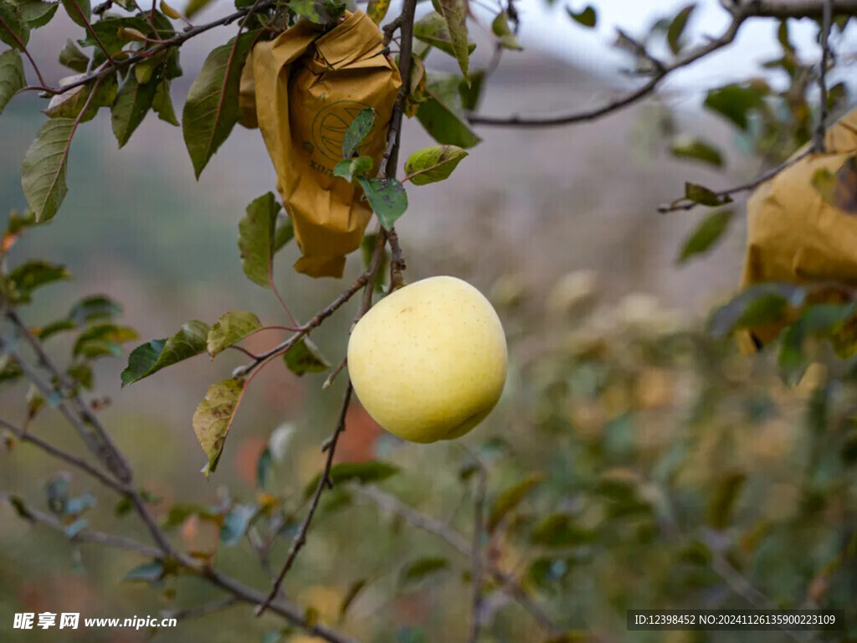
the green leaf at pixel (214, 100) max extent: 76 mm
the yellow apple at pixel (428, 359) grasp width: 81 mm
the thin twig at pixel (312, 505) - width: 4 mm
